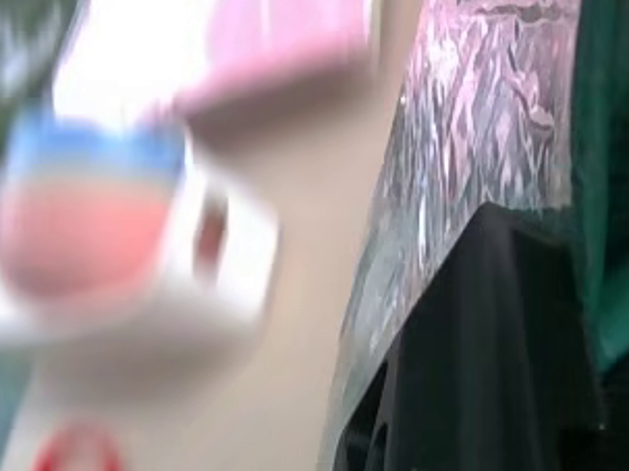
**Question:** How much distance separates the camera from the point at [245, 252] in centimetres? Just the number.
**Answer:** 42.7

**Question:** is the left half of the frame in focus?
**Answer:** No, the left half is quite blurry.

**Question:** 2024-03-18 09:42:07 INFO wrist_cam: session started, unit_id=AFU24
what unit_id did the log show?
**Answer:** AFU24

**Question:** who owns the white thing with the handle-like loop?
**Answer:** The photo can't tell me who owns it.

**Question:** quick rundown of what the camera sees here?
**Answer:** A blurry white object with blue and salmon-red areas sits on a beige surface, with something pink and white behind it and a bit of red near the bottom. On the right there's crinkled, shiny clear or silvery material, a black part in front of it and something dark green along the edge.

**Question:** camera to the spot at [210, 316] distance pls
Report lengths in centimetres. Just the number.
**Answer:** 41.3

